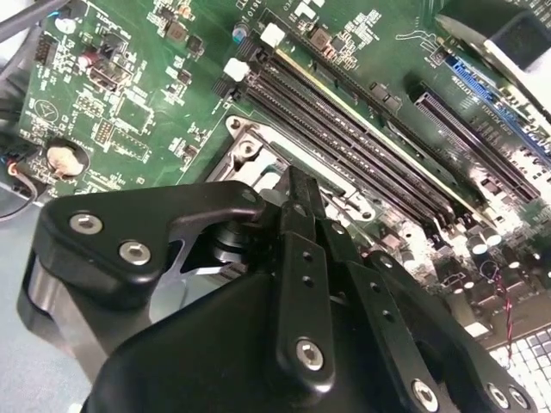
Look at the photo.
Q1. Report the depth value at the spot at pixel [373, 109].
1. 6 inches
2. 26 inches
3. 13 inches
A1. 1.

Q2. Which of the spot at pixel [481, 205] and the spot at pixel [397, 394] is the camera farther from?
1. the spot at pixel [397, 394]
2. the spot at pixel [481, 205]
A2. 2.

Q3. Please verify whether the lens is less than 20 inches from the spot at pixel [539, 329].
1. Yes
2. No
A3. 1.

